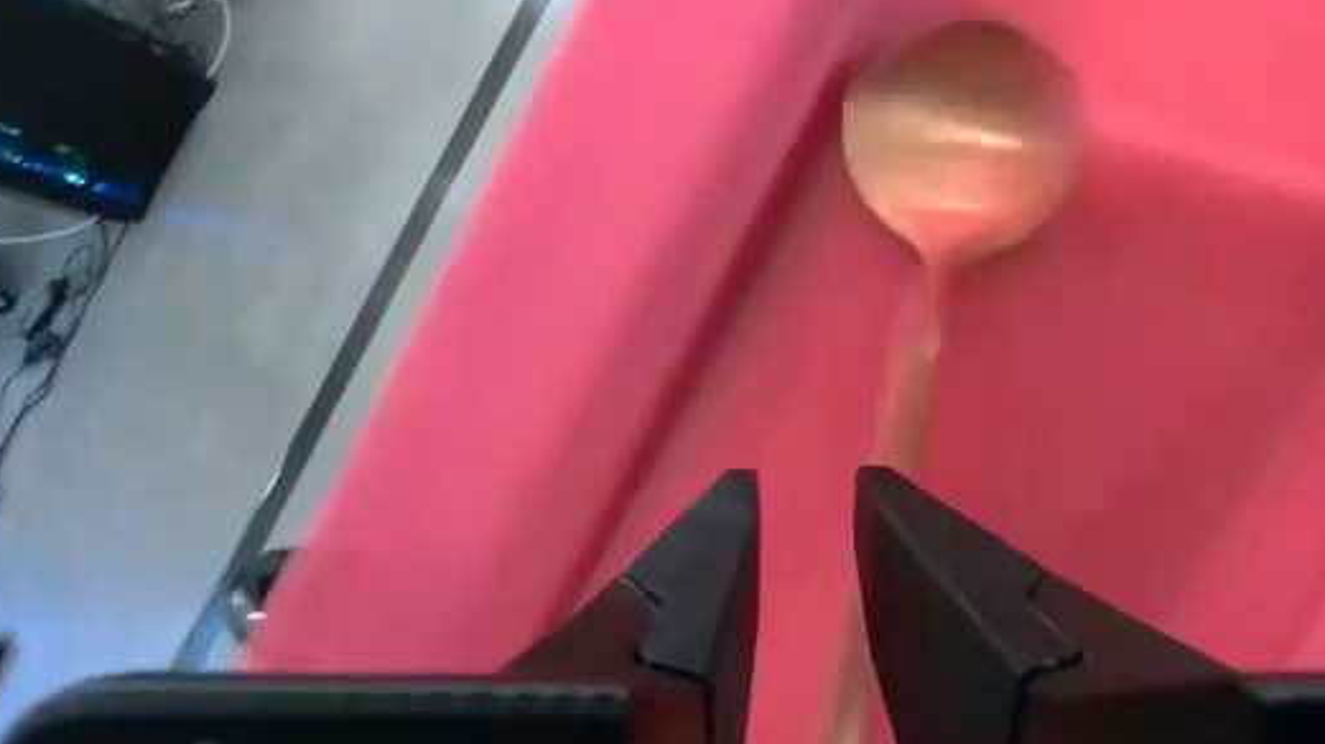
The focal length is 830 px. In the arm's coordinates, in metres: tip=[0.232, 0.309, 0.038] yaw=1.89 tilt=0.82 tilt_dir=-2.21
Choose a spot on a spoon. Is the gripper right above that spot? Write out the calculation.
Spoon: pixel (946, 179)
Where the gripper would land: (921, 531)
Error right in the picture ≈ 0.011 m
Error up in the picture ≈ 0.062 m
Picture right, in the arm's axes = (cos(yaw), sin(yaw)) = (cos(1.89), sin(1.89)) = (-0.314, 0.949)
Picture up, in the arm's axes = (-sin(yaw), cos(yaw)) = (-0.949, -0.314)
Move = error right * picture right + error up * picture up = 0.011 * (-0.314, 0.949) + 0.062 * (-0.949, -0.314) = (-0.062, -0.009) m
Goal = tip + move = (0.232, 0.309) + (-0.062, -0.009) = (0.170, 0.300) m
Length of the move = sqrt((-0.062)^2 + (-0.009)^2) = 0.063 m
Lined up (within 0.02 m)? 0.063 >= 0.02, so no
